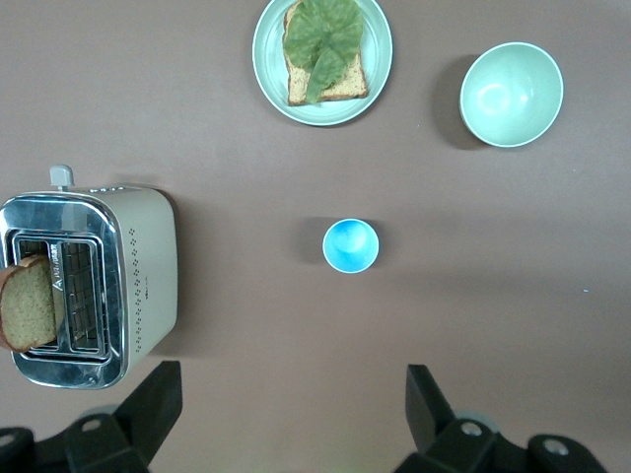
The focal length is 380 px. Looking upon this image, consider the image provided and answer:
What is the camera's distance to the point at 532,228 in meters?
0.591

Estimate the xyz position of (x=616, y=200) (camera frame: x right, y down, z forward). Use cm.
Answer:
(45.5, -6.1, 57.7)

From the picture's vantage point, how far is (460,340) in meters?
0.631

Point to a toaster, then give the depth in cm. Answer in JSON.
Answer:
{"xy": [89, 287], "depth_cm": 49.1}

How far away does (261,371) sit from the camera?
2.162 ft

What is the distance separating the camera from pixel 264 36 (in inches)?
21.49

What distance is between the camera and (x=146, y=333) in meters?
0.524

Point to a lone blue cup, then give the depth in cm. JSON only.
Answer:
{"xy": [349, 246], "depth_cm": 59.7}

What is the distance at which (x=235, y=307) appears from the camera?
2.102 feet

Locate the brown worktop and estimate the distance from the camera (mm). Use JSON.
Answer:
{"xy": [246, 158], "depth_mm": 594}

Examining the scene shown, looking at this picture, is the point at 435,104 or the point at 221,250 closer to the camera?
the point at 435,104

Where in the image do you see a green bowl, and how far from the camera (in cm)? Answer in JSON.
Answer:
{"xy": [511, 96], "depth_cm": 54.6}

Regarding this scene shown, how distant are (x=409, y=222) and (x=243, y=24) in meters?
0.388

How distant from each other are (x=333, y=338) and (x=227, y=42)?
492 millimetres

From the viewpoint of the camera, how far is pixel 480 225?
0.595 meters

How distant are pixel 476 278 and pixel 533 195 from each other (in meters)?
0.153

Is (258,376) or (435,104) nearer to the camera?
(435,104)

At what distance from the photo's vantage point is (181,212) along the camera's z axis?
24.21 inches

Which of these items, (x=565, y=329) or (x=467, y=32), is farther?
(x=565, y=329)

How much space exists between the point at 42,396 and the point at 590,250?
970mm

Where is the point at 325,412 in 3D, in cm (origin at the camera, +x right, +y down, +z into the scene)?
(1.3, 30.1, 66.8)

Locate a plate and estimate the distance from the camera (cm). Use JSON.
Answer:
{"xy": [378, 61], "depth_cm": 54.9}
